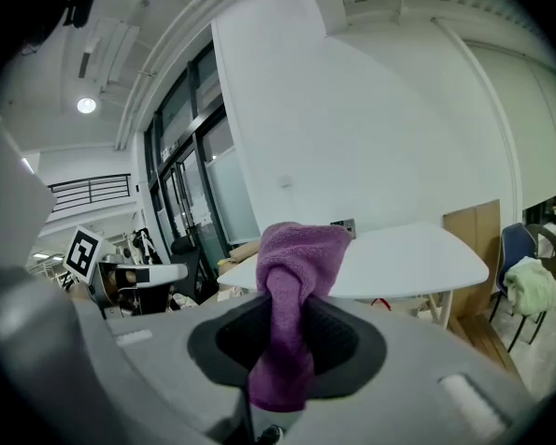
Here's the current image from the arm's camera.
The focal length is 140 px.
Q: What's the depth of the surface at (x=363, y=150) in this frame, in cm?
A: The camera is 81.0 cm from the surface at (x=363, y=150).
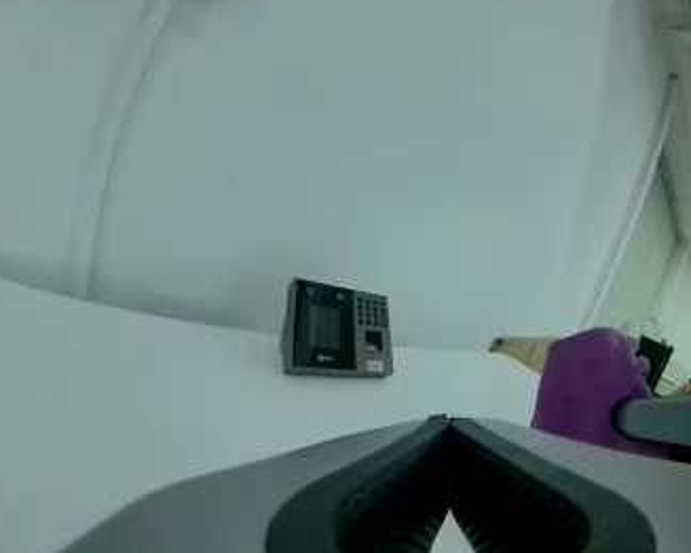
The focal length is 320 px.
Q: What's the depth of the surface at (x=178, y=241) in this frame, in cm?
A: The camera is 49.7 cm from the surface at (x=178, y=241).
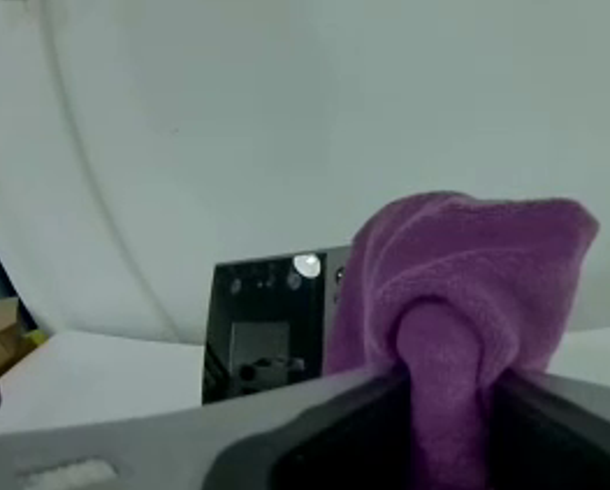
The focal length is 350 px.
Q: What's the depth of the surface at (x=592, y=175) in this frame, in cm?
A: The camera is 22.9 cm from the surface at (x=592, y=175).
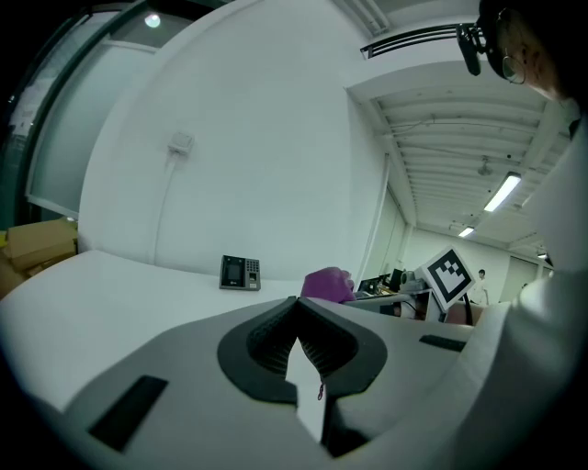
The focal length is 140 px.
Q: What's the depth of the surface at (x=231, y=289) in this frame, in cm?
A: The camera is 47.6 cm from the surface at (x=231, y=289).
